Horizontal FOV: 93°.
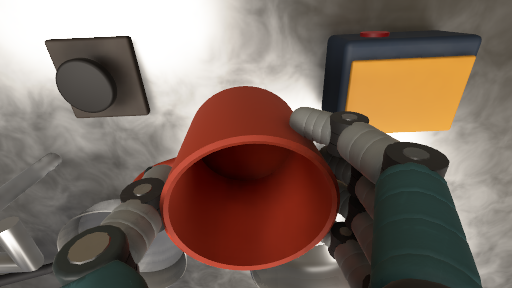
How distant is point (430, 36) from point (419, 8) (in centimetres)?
8.1

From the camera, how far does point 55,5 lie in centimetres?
31.0

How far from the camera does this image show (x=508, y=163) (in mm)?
436

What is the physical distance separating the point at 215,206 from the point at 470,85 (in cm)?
42.1

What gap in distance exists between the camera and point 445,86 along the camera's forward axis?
279mm

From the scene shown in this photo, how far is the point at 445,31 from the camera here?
30.3 centimetres

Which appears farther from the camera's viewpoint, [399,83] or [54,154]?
[54,154]

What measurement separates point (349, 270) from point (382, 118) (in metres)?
0.226

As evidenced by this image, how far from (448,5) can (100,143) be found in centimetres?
54.3

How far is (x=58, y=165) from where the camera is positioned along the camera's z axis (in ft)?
1.391

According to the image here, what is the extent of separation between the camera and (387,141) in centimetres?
8.5

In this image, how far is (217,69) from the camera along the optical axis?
13.79 inches

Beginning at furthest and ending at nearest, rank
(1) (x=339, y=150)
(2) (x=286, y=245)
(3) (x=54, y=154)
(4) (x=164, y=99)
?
1. (3) (x=54, y=154)
2. (4) (x=164, y=99)
3. (2) (x=286, y=245)
4. (1) (x=339, y=150)

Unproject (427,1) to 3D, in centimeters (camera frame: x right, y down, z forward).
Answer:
(22.0, -18.2, 31.4)

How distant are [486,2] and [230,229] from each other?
1.386 ft

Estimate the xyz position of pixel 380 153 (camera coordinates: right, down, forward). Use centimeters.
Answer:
(4.2, 0.3, 8.3)

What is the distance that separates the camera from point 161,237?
50.5cm

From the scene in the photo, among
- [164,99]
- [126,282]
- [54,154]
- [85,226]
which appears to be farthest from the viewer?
[85,226]

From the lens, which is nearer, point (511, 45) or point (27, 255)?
point (27, 255)

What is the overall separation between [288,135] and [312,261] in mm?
491

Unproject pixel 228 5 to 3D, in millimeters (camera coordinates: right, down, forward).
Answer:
(-35, -177, 312)

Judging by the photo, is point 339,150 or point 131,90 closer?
point 339,150

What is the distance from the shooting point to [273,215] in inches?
6.78
